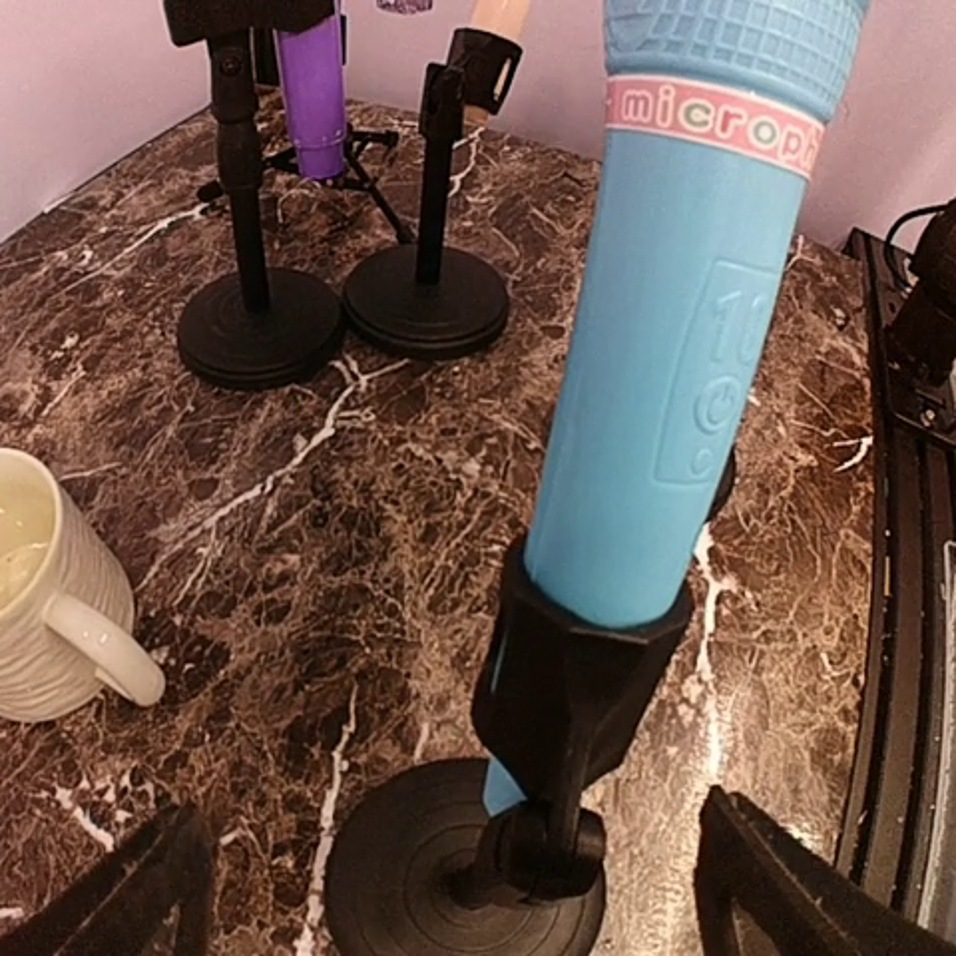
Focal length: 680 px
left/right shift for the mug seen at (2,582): left: 21.3 cm
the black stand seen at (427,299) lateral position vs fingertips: left: 1.2 cm
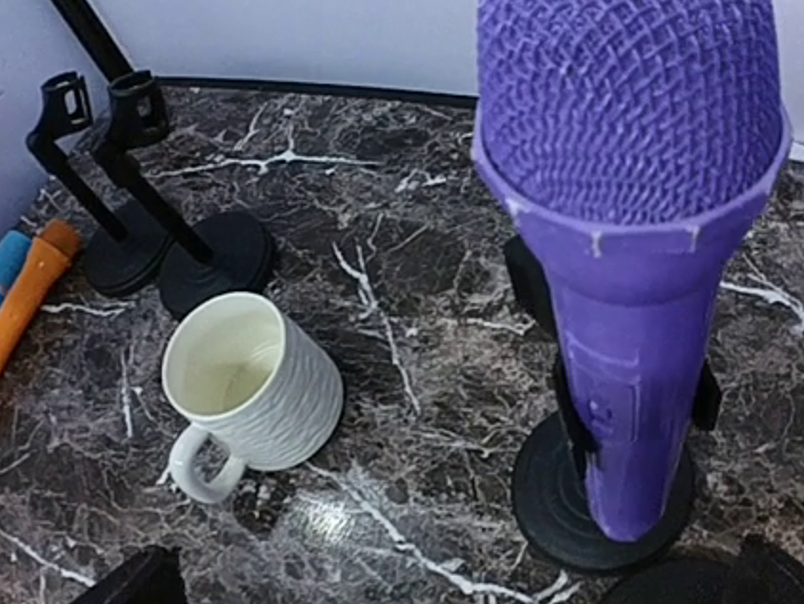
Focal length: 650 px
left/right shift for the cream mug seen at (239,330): left: 14.7 cm
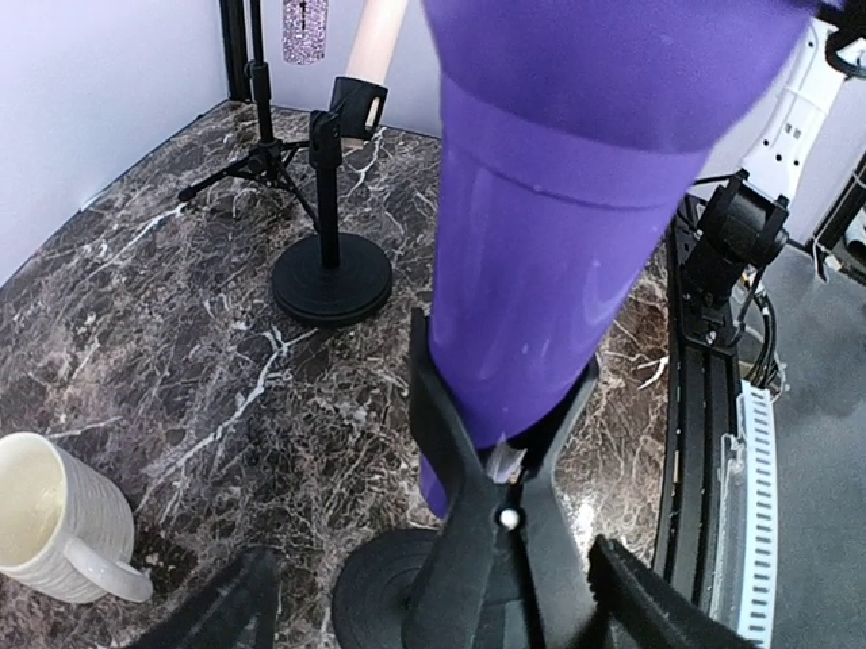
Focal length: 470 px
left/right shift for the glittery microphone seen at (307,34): left: 9.7 cm
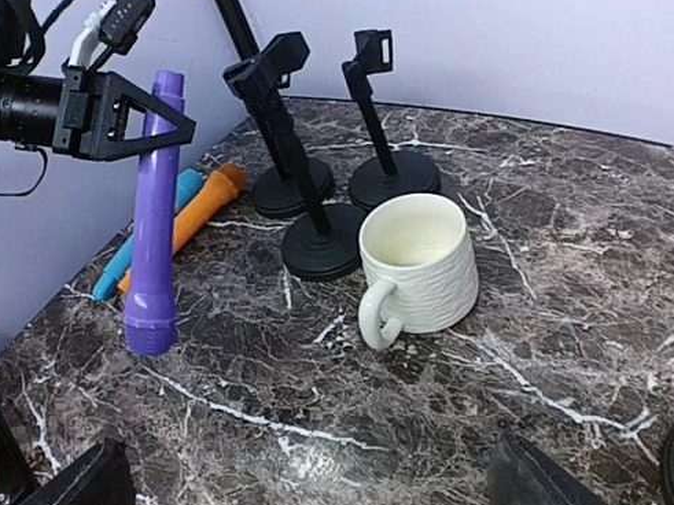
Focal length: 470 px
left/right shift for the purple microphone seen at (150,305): left: 12.7 cm
